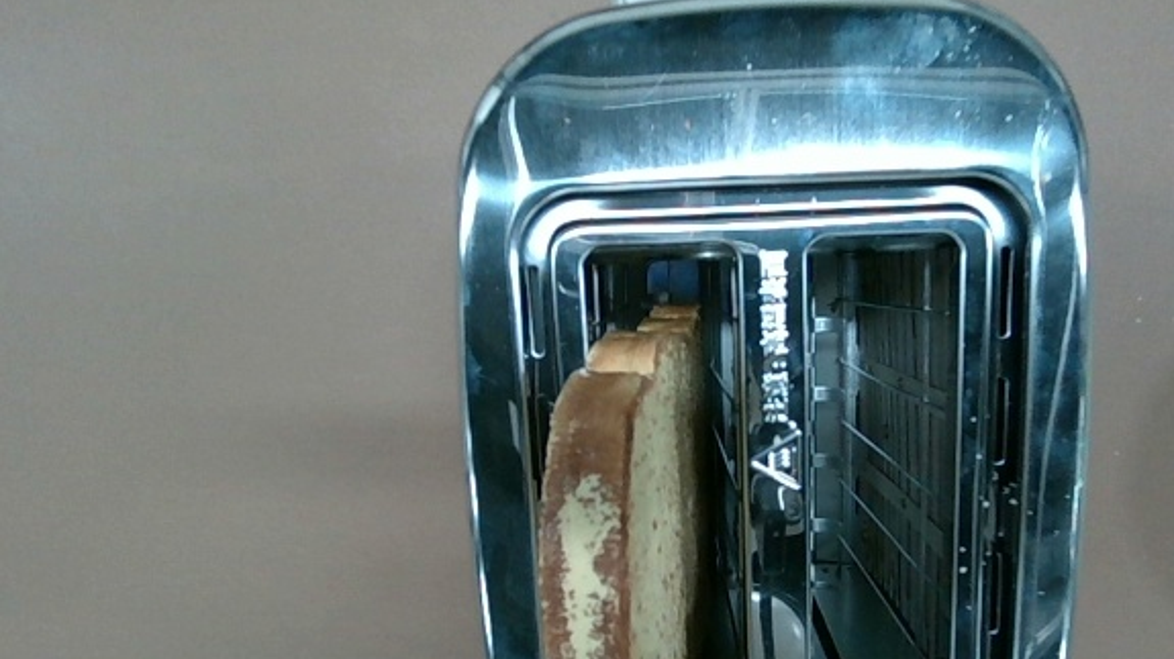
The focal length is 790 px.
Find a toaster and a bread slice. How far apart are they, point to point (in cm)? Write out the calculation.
Toaster: at (842, 170), depth: about 17.7 cm
Bread slice: at (623, 521), depth: about 14.7 cm
Gap across the image: about 8.8 cm
Depth gap = 17.7 - 14.7 = 3.0 cm
Distance = sqrt(gap across the image^2 + depth gap^2) = sqrt(8.8^2 + 3.0^2) = 9.3 cm
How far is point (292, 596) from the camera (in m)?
0.394
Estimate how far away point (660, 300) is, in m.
0.206
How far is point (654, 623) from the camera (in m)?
0.168
